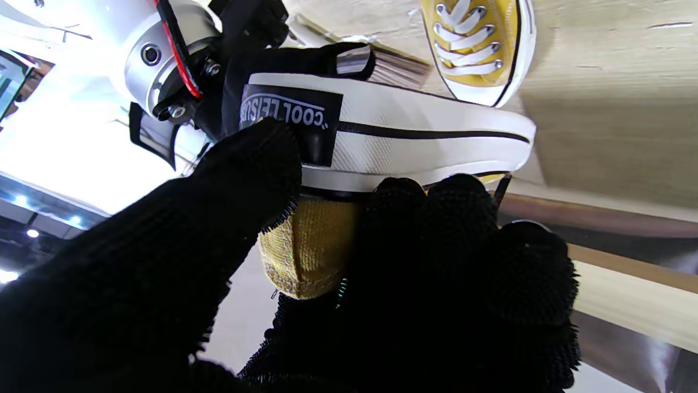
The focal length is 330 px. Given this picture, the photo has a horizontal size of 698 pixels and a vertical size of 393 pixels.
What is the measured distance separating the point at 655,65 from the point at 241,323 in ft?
2.63

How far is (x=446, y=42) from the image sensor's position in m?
0.28

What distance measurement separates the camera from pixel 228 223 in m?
0.07

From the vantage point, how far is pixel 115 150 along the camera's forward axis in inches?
133.64

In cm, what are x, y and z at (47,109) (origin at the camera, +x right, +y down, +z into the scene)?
(-304.5, -87.7, 315.8)

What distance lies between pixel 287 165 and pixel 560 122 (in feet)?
1.28

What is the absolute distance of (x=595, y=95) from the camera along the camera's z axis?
32.4 cm

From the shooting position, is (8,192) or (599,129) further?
(8,192)

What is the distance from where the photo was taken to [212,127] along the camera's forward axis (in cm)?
20.7

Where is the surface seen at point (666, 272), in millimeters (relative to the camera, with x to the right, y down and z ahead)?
(209, 50, 220)

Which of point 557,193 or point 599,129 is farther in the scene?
point 557,193

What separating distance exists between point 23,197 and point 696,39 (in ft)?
15.40

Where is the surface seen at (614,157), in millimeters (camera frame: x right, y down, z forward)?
(302, -44, 386)

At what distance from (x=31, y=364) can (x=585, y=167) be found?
0.52 meters

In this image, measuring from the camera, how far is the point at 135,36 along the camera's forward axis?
188 millimetres

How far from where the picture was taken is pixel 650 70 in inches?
10.85

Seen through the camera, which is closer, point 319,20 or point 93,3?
point 93,3

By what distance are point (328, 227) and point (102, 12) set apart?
19.3 cm

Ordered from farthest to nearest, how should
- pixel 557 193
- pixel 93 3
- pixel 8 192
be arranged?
1. pixel 8 192
2. pixel 557 193
3. pixel 93 3

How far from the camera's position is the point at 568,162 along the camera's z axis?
17.13 inches

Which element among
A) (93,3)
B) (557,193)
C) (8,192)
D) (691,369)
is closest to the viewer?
(93,3)

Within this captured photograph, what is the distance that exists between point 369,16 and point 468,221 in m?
0.35

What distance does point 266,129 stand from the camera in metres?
0.09
